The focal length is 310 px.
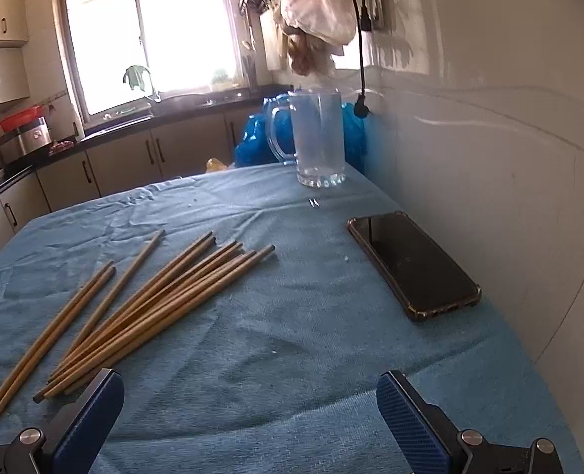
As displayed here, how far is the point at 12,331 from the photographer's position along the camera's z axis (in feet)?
0.705

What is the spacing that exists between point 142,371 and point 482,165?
18.06 inches

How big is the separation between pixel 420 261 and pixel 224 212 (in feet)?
0.855

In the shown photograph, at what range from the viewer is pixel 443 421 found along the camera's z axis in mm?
71

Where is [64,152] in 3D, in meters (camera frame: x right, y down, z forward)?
(-1.163, -0.506, 1.237)

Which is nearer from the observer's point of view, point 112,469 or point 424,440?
point 424,440

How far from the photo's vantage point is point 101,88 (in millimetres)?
1641

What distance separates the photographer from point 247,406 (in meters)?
0.166

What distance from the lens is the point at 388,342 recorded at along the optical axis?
208 millimetres

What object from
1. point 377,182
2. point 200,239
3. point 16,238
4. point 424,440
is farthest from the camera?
point 377,182

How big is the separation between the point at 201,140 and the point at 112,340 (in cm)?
135.7

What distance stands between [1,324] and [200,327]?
0.267 metres

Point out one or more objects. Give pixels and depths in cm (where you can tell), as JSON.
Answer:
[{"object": "black phone", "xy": [413, 264], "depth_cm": 27.6}, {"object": "clear glass mug", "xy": [318, 140]}]

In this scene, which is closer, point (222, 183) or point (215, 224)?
point (215, 224)

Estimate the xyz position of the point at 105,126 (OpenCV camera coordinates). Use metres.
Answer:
(-1.178, -0.780, 1.636)

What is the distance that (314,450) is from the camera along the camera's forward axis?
0.138 m

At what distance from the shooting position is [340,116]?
446 mm

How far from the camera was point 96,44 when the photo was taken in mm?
1470
